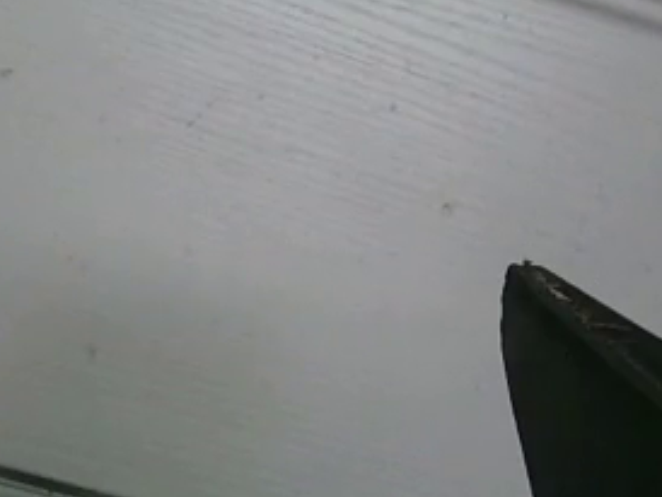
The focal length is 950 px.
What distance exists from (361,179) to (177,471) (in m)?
0.12

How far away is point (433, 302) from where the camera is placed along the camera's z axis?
1.174ft

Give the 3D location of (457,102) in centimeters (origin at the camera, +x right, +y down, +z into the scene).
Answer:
(4.8, -5.6, 36.1)

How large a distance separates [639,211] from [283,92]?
14.6 centimetres

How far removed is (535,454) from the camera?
13.5 cm

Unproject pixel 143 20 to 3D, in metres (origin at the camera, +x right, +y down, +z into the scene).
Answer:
(-0.069, -0.084, 0.342)

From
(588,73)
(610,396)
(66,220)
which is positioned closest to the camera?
(610,396)

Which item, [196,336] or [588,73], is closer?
[196,336]

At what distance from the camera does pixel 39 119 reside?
1.098 ft

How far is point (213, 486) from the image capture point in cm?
34.5

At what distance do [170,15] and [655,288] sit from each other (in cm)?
21.4

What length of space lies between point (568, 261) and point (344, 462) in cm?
11.4

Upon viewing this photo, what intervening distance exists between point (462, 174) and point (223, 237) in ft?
0.30

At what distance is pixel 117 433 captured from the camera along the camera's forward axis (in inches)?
13.34

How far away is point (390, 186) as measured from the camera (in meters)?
0.35

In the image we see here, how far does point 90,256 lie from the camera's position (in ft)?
1.11

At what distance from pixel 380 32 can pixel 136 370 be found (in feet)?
0.51

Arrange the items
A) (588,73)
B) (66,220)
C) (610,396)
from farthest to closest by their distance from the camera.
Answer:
(588,73)
(66,220)
(610,396)

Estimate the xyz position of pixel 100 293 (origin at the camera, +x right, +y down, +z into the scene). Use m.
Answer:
(-0.083, 0.016, 0.338)

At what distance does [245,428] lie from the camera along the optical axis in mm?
347

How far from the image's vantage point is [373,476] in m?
0.36
